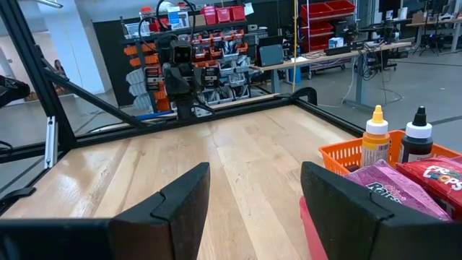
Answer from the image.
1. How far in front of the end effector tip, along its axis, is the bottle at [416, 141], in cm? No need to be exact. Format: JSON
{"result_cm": 19}
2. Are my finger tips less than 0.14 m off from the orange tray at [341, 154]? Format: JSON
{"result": false}
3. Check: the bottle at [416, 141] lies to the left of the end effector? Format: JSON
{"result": false}
